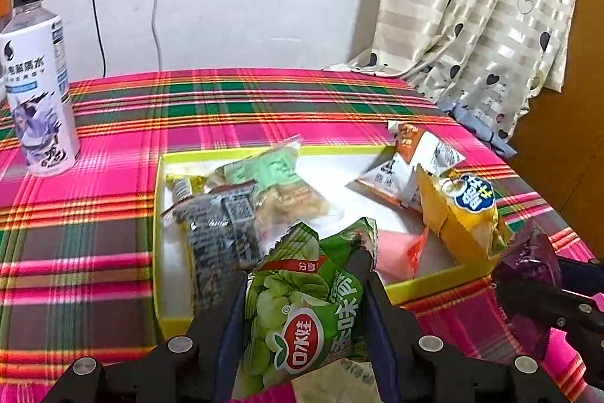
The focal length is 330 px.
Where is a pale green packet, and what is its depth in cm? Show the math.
Pixel: (302, 303)
Opposite edges: (245, 302), (359, 315)
Apparent span = sqrt((359 - 245)^2 + (315 - 302)^2) = 115 px
Real span: about 3.7 cm
Depth = focal length * real span / apparent span = 330 * 3.7 / 115 = 10.6 cm
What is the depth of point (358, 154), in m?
0.32
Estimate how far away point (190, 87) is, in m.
0.45
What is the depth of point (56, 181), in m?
0.25
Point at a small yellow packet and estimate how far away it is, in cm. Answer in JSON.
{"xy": [459, 204], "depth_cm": 23.2}
